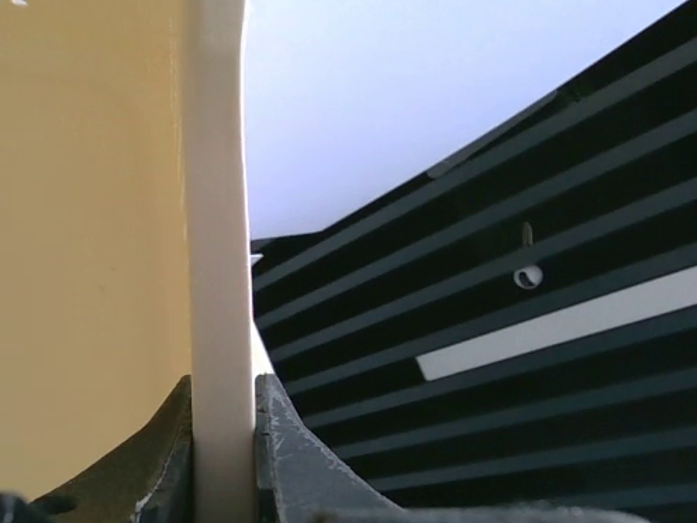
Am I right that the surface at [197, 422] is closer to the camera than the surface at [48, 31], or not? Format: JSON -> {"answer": true}
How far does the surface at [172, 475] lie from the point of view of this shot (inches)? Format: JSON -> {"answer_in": 3.2}
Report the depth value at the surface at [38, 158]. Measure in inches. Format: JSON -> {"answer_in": 9.5}
